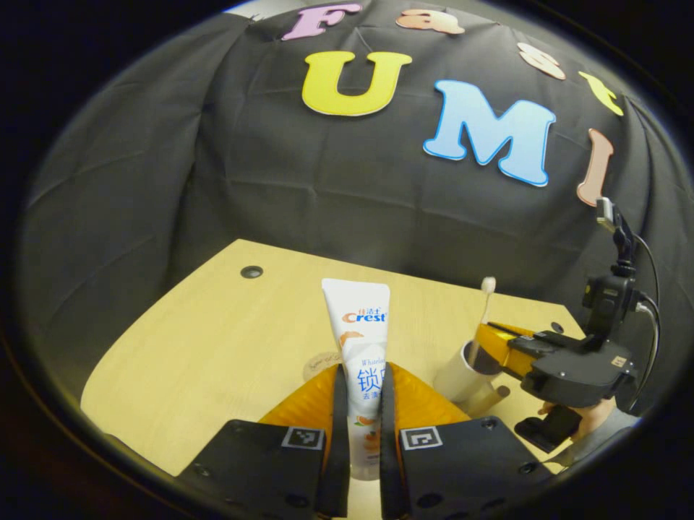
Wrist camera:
Q1. Which is nearer in depth, the surface at x=204, y=155 or the surface at x=233, y=261?
A1. surface at x=233, y=261

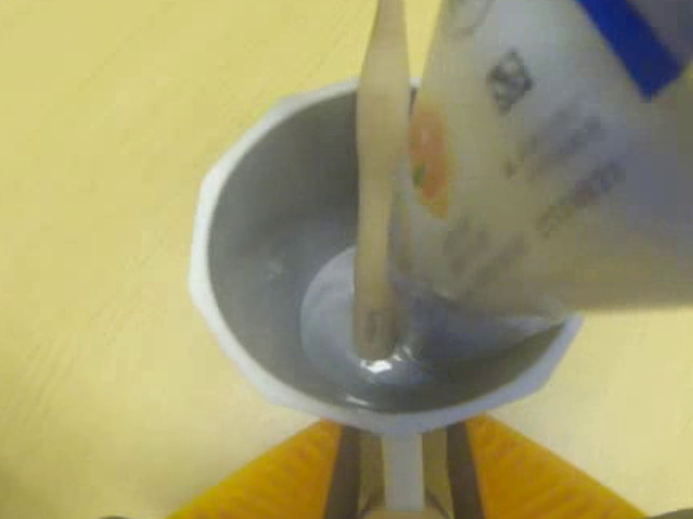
Q2. Which is nearer in depth, the surface at x=163, y=495 or the surface at x=64, y=269?
A2. surface at x=163, y=495

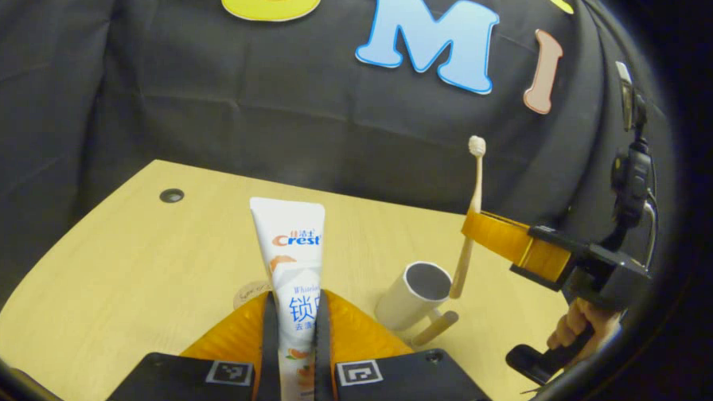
Q3. Which is nearer in depth, the surface at x=136, y=244 or the surface at x=395, y=226?
A3. surface at x=136, y=244

